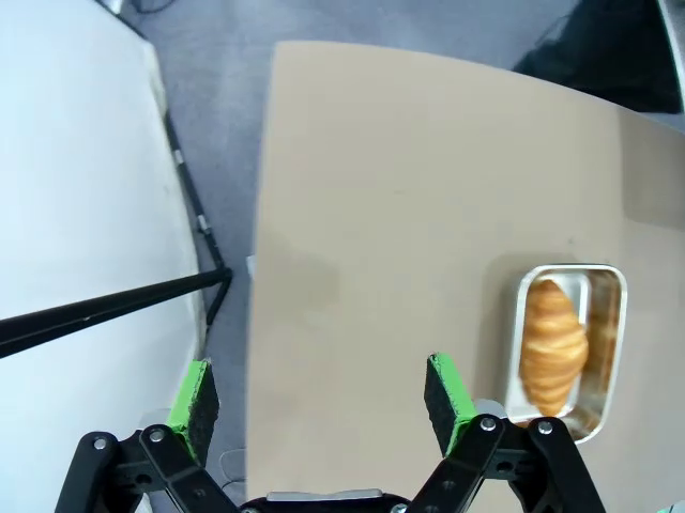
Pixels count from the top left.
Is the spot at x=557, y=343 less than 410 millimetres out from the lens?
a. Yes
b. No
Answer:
a. Yes
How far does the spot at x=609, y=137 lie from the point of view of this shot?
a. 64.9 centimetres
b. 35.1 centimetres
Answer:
b. 35.1 centimetres
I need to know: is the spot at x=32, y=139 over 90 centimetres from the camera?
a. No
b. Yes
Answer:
a. No
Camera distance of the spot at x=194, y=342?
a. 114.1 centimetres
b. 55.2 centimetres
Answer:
a. 114.1 centimetres
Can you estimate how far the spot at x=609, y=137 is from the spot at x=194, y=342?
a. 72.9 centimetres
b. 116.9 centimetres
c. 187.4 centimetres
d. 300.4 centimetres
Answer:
b. 116.9 centimetres
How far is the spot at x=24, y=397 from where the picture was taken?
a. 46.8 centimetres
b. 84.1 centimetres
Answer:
a. 46.8 centimetres
